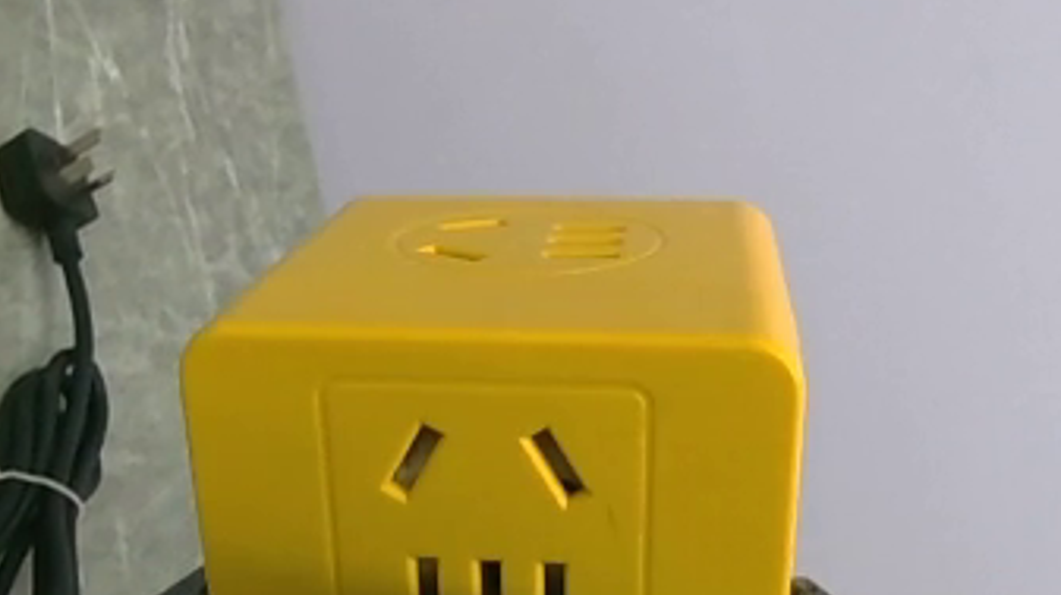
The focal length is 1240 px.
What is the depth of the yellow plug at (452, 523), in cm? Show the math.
True size ≈ 5.7 cm
Edges: (204, 521), (792, 528)
Size in pixels = √((792 − 204)² + (528 − 521)²) = 588 px
Distance = focal length × true size / size in pixels = 1240 × 5.7 / 588 = 12.0 cm
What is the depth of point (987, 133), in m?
0.694
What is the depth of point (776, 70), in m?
0.725
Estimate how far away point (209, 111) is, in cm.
65.7
